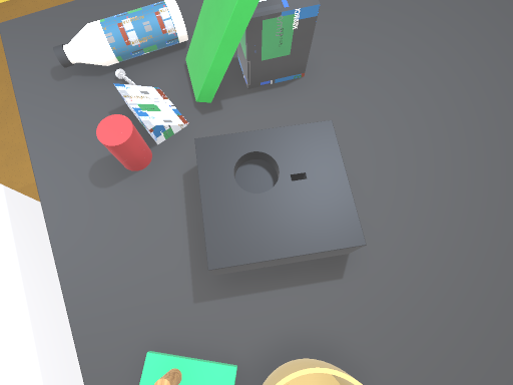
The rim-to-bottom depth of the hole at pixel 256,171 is 2.1 centimetres.
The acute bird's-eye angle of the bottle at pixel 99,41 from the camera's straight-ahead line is 65°.
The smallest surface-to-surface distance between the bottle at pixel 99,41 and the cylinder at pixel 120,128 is 13.4 centimetres.
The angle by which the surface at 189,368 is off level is 0°.
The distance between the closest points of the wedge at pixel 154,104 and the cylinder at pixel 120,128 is 1.2 centimetres.
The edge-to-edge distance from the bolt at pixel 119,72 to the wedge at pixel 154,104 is 1.4 centimetres.
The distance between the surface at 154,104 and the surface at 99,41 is 12.1 centimetres.
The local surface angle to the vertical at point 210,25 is 26°.
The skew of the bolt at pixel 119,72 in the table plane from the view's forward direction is 49°.
